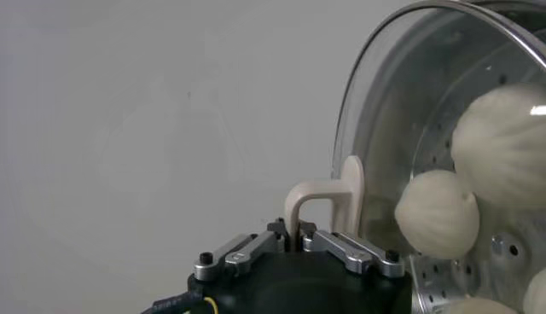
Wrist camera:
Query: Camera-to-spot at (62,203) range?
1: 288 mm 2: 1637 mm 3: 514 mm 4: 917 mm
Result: 3
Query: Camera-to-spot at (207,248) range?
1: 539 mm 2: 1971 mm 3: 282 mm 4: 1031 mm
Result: 1
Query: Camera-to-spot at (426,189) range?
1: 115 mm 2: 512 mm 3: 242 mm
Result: 3
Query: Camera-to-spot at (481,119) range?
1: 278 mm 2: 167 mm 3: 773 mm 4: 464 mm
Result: 2
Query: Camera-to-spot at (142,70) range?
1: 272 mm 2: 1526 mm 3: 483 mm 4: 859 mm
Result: 3
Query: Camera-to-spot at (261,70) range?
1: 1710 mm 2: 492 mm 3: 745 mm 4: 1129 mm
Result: 2
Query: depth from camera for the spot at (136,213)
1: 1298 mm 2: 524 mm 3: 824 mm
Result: 2
